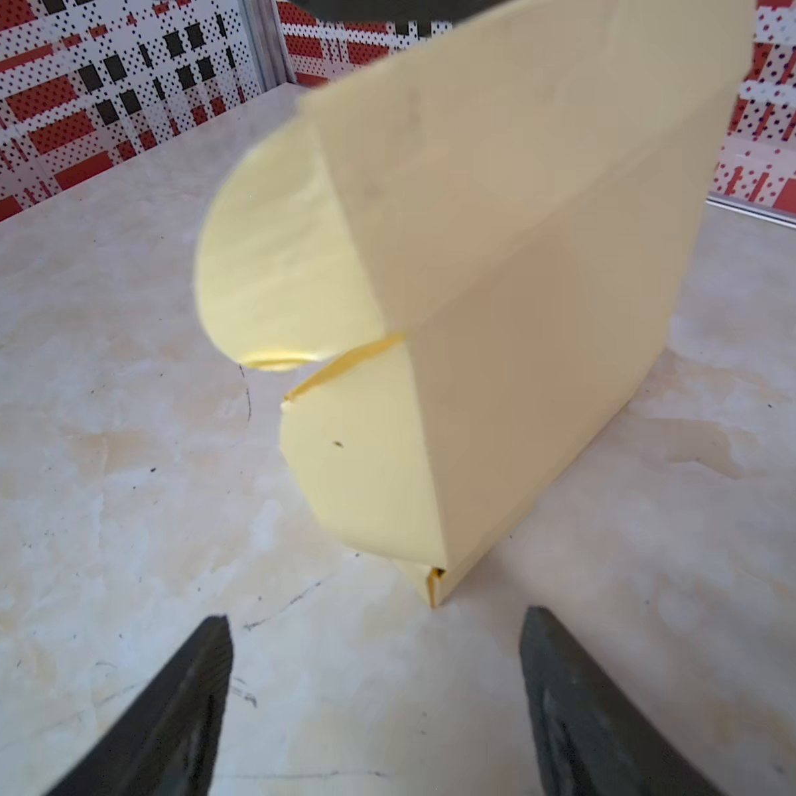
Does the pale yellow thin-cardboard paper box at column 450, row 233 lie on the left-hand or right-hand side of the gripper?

Right.

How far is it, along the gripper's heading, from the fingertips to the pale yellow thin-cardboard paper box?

About 2.8 centimetres.

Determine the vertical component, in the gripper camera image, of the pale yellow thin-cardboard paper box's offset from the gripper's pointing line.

Up: 7.4 centimetres.

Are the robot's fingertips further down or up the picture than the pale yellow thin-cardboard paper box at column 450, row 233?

Down.

